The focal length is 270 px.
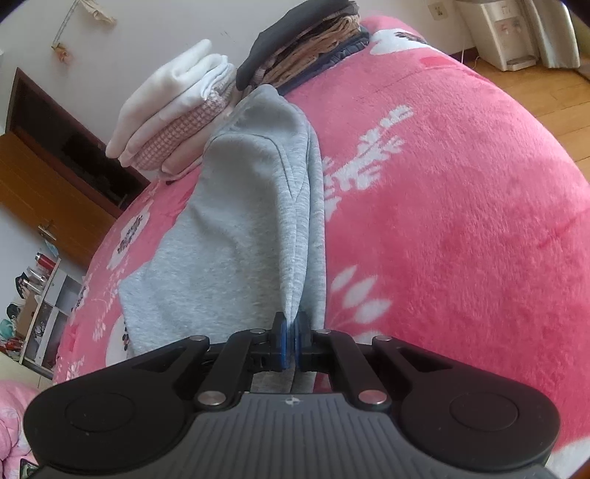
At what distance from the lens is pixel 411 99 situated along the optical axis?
0.682ft

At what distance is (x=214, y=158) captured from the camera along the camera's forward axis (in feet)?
1.172

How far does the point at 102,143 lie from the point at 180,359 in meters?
2.242

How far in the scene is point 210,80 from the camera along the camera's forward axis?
18.24 inches

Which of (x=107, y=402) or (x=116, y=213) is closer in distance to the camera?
(x=107, y=402)

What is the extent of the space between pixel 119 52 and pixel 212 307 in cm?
176.6

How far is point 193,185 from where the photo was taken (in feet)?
1.648

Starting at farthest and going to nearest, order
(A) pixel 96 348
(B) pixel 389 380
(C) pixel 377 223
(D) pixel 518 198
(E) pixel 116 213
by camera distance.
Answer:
(E) pixel 116 213
(A) pixel 96 348
(C) pixel 377 223
(D) pixel 518 198
(B) pixel 389 380

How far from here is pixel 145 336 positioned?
19.8 centimetres

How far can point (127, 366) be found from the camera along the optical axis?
6.5 centimetres

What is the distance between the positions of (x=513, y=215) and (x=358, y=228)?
0.095m

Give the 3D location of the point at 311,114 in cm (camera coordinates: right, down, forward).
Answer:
(2.3, -17.5, 31.8)

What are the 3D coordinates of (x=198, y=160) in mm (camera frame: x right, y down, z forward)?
(-212, -210, 571)

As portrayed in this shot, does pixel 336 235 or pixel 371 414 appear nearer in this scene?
pixel 371 414

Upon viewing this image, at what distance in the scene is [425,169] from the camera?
159 mm

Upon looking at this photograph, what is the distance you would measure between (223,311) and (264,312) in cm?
3.9

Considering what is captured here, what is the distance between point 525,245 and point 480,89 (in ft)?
0.536

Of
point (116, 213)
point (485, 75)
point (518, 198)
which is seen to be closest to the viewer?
point (518, 198)

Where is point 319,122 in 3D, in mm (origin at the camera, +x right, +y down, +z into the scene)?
(30, -148, 288)

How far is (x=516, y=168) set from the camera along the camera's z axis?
0.116m

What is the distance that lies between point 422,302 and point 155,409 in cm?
11.7

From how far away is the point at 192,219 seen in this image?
310 mm
